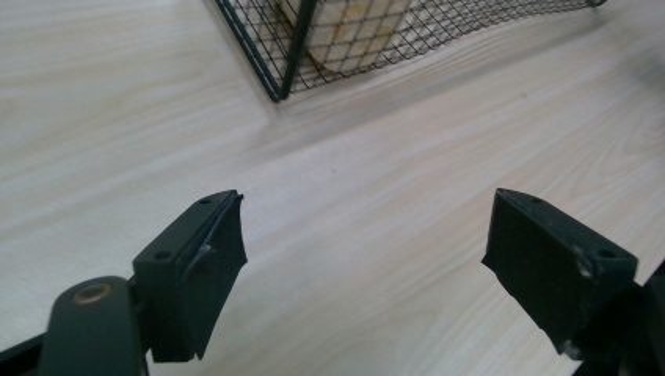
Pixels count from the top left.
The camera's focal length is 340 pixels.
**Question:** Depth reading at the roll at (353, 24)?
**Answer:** The depth is 0.179 meters.

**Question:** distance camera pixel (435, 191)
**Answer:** Depth: 0.200 meters.

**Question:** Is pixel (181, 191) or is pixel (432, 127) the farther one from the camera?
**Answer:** Pixel (432, 127).

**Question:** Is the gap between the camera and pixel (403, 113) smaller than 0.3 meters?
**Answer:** yes

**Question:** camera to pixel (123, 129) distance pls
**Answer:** 0.159 meters or so.

